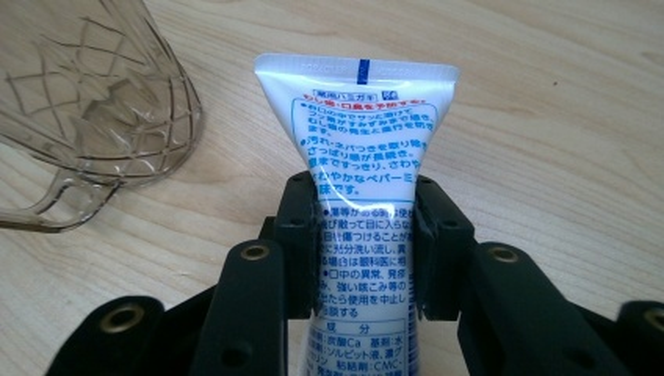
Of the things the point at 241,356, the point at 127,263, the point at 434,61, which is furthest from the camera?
the point at 434,61

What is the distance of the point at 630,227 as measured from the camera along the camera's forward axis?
15.0 cm

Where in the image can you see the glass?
(85, 102)

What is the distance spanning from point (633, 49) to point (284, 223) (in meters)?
0.219

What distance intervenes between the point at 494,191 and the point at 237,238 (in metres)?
0.121

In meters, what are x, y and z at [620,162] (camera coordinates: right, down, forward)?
(0.138, -0.012, 0.161)

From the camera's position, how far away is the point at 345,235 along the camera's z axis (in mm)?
85

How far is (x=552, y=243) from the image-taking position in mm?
150

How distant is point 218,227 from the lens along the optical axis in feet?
0.522

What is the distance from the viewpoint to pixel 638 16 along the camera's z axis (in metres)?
0.189

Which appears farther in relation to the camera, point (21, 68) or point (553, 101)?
point (553, 101)

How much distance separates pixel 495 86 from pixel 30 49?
7.41 inches

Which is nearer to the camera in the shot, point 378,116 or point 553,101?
point 378,116

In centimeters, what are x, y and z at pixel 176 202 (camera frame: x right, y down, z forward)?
(-7.5, 0.7, 16.4)

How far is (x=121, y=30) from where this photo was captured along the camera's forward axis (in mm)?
110

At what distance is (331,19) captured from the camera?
7.80 inches

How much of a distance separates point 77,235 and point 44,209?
0.024 meters

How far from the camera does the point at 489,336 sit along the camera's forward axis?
0.207 feet
